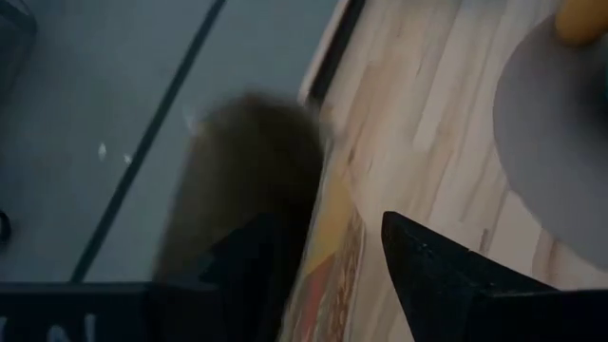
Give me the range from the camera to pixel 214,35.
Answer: Around 1.62 m.
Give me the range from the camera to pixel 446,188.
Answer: Around 0.37 m.
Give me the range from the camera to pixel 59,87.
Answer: Around 1.74 m.
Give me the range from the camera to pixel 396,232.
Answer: Around 0.09 m.
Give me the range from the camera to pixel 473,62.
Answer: Around 0.41 m.
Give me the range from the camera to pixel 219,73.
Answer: Around 1.54 m.
